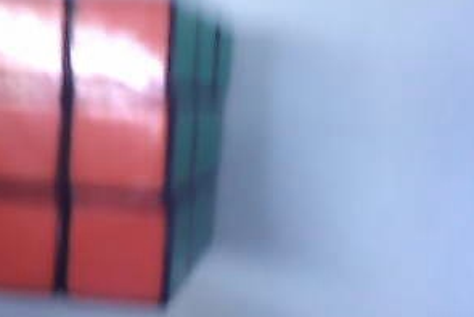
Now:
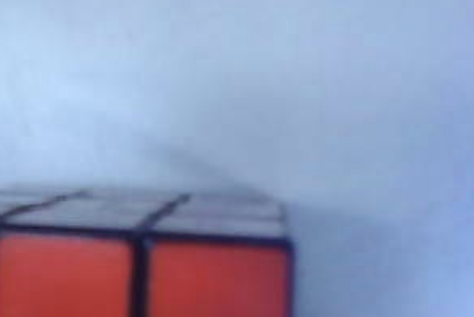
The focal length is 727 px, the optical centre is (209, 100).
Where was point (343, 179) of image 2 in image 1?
out of view
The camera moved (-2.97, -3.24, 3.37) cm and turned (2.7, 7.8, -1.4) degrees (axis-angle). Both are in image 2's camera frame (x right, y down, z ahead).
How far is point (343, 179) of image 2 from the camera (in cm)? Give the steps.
In image 1: out of view, so can't triangulate
Depth by eye ≈ 14.6 cm
